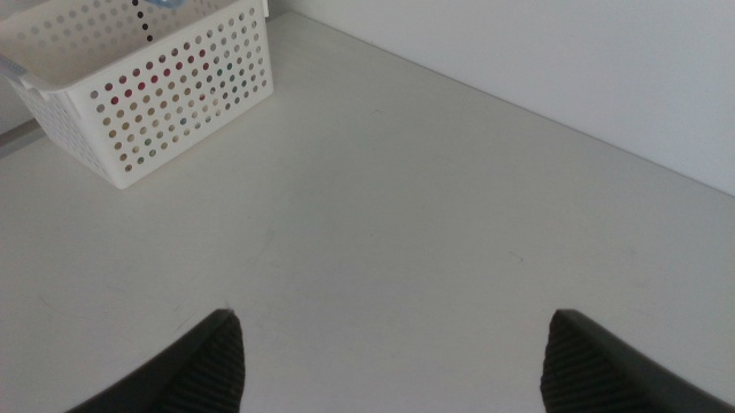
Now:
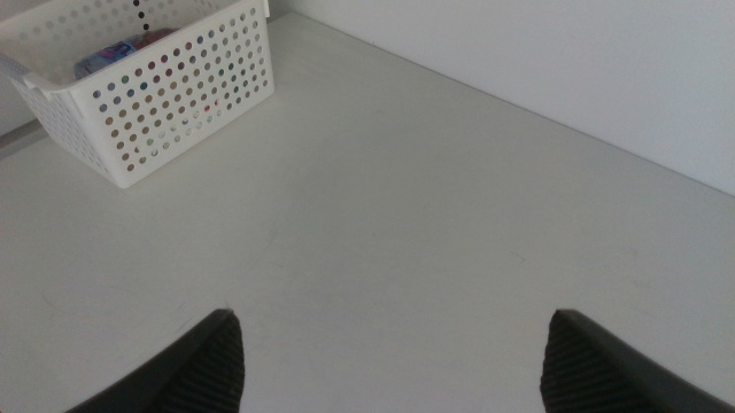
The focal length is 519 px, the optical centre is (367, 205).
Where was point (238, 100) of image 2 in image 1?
[236, 100]
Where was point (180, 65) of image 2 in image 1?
[178, 65]
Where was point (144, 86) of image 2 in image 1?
[141, 86]
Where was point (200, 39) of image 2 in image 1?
[198, 39]
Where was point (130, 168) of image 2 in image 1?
[128, 168]
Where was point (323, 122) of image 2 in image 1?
[322, 122]
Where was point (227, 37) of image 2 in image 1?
[226, 37]
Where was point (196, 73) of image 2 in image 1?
[195, 74]
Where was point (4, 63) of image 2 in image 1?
[1, 63]
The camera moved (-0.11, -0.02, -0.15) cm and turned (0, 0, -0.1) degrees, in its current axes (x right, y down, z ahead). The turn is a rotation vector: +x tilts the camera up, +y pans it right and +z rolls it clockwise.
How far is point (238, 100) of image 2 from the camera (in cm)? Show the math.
Same point in image 1: (236, 100)
Lens distortion: small
Without the rotation = (236, 100) rotated by (0, 0, 0.1) degrees = (236, 100)
Parallax in x = 236 - 238 = -2 px, too small to triangulate
Depth ≈ 65.5 cm
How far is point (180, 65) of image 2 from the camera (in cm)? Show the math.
Same point in image 1: (178, 65)
Lens distortion: small
Without the rotation = (178, 65) rotated by (0, 0, 0.1) degrees = (178, 65)
Parallax in x = 178 - 180 = -2 px, too small to triangulate
Depth ≈ 55.2 cm
